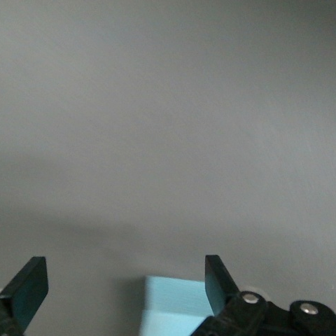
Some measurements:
Q1. what sideways move puts the gripper in line with the blue block at (176,306)? Answer in meters. Use signs: + is right.
A1. 0.04

Q2. please estimate depth for the blue block at (176,306)
Answer in meters.
A2. 0.24

Q3. In the wrist cam, what up/down offset separates the end effector's pointing axis from the blue block at (176,306)? Answer in meters. Use signs: + is up.
A3. -0.06

